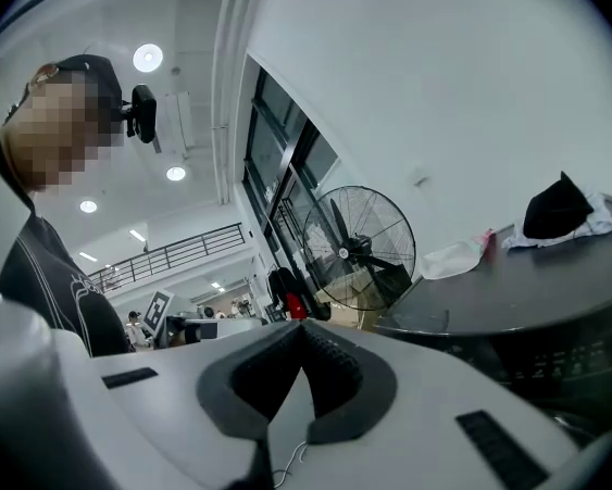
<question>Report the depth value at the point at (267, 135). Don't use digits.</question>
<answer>two hundred eighty-eight centimetres</answer>
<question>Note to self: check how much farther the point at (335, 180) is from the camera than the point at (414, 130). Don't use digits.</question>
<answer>one hundred fourteen centimetres</answer>
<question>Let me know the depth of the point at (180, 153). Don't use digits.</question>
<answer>three hundred fifty-one centimetres</answer>
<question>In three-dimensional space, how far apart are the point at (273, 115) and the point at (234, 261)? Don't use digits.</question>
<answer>four hundred thirty-four centimetres</answer>
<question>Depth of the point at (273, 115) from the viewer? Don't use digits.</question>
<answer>two hundred fifty-six centimetres</answer>
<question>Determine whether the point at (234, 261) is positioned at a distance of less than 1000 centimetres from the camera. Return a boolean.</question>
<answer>true</answer>
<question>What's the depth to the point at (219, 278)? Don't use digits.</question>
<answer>five hundred twenty-seven centimetres</answer>
